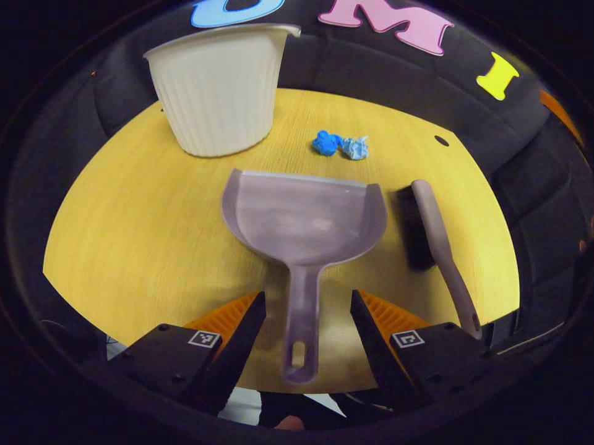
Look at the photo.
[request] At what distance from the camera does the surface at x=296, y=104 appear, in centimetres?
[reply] 43.2 centimetres.
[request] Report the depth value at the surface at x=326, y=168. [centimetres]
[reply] 32.0 centimetres.
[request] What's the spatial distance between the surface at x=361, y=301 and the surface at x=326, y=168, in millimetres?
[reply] 254 millimetres.
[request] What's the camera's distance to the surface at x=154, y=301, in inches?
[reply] 7.3 inches.
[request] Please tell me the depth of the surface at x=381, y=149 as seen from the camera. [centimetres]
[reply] 36.5 centimetres.
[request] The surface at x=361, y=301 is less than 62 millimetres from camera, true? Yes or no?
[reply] No.
